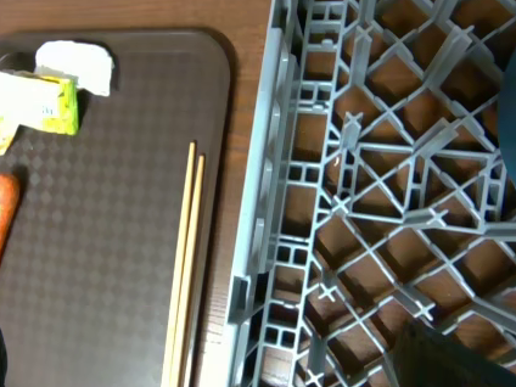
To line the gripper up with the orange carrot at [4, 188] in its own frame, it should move 204 mm to the left and 73 mm down.
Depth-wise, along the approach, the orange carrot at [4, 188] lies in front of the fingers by 298 mm.
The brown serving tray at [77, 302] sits 329 mm from the gripper's fingertips.
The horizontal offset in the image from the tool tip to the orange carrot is 204 mm to the left.
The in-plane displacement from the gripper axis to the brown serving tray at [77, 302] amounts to 129 mm to the left and 175 mm down.
